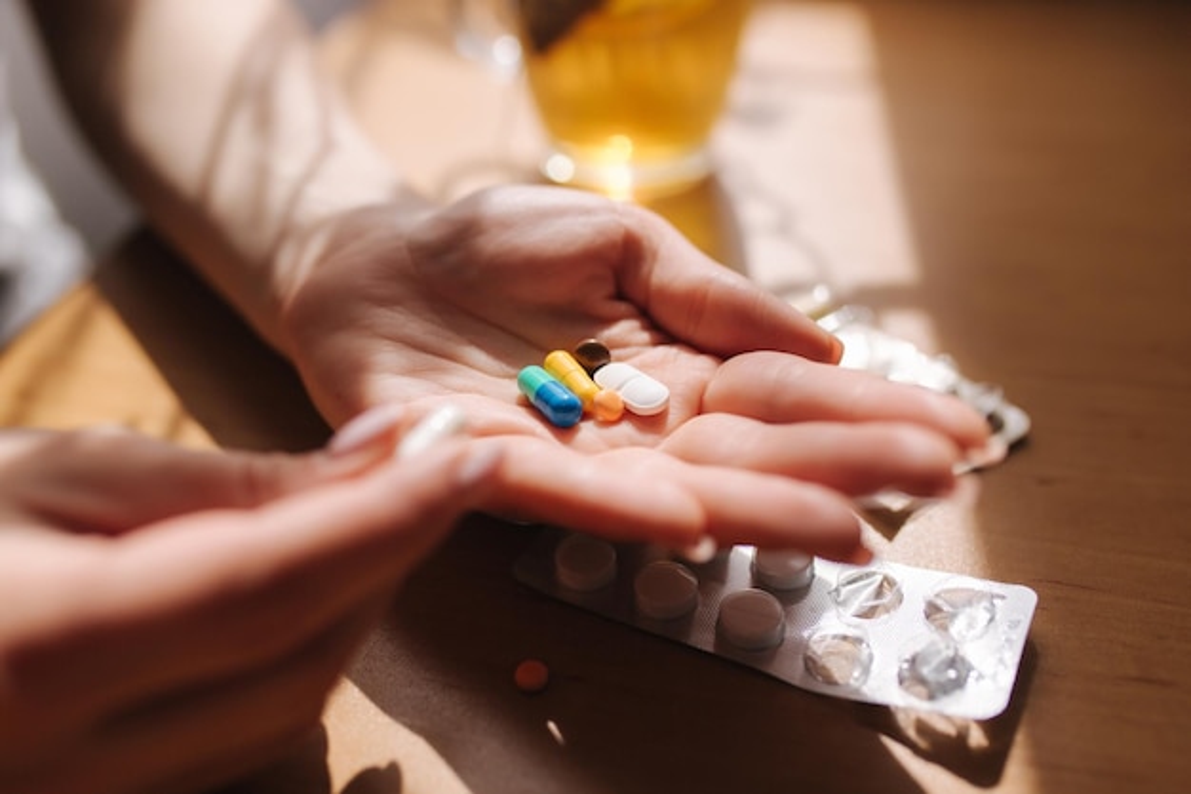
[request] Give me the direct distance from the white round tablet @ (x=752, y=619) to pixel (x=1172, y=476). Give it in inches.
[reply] 4.8
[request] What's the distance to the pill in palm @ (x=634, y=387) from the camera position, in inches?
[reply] 16.5
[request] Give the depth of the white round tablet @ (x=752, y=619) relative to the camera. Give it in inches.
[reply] 15.2
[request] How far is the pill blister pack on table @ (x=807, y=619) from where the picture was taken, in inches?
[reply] 15.5
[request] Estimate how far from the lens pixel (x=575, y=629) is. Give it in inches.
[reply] 15.7
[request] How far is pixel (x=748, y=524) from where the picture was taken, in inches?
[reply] 13.6
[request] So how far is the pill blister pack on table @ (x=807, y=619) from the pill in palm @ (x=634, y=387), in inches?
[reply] 2.7
